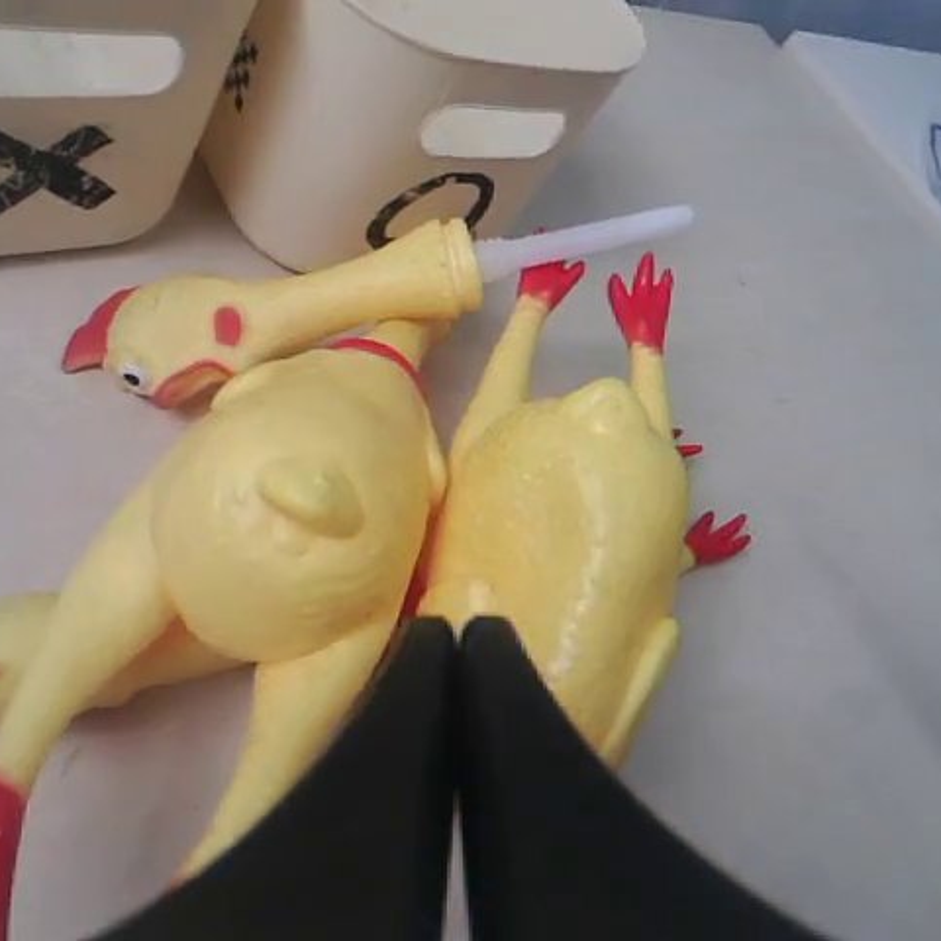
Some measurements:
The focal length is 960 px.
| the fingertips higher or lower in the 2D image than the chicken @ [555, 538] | lower |
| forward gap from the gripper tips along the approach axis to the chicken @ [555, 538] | 15.7 cm |
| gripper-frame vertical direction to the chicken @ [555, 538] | down |
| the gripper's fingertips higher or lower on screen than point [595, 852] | higher |
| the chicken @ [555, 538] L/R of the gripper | right |
